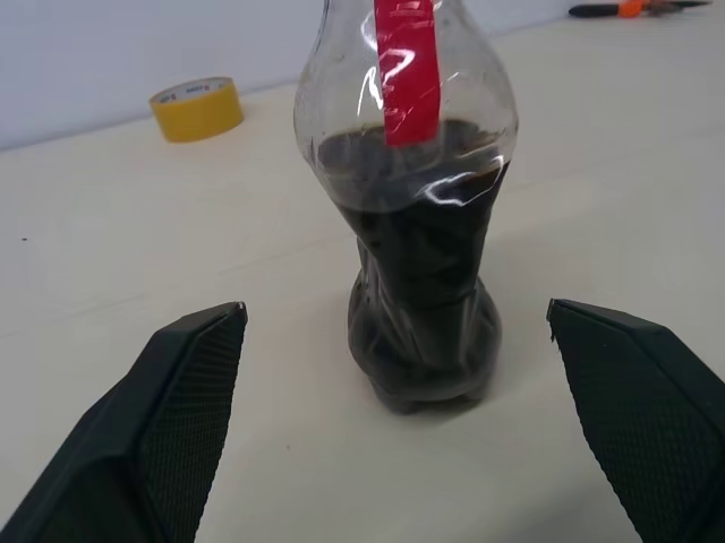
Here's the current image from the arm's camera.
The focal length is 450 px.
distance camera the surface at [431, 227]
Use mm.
103 millimeters
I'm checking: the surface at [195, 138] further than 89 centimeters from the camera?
nope
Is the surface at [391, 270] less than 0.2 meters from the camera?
yep
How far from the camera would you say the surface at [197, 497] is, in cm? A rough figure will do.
7 centimeters
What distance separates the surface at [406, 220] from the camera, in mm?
101 millimeters
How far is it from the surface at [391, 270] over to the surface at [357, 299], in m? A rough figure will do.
0.04 meters
